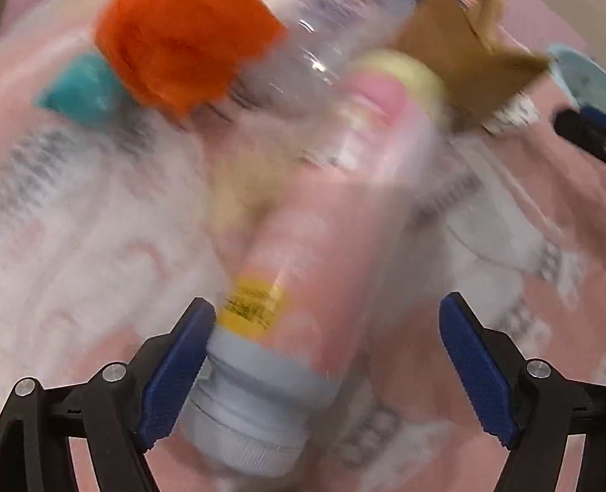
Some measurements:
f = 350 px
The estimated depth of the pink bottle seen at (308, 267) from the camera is 10 cm.
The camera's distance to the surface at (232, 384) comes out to 9 cm.
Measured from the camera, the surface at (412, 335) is 14 cm away.
